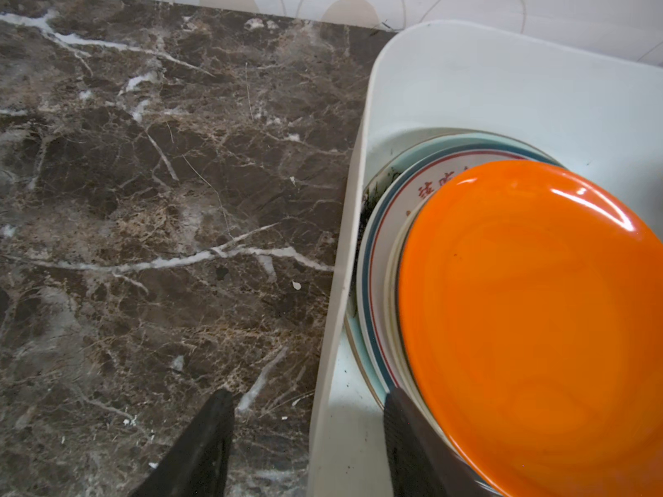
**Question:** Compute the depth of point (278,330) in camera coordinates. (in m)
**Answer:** 0.174 m

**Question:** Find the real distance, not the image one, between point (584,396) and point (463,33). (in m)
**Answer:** 0.178 m

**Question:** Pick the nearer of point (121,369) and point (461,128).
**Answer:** point (121,369)

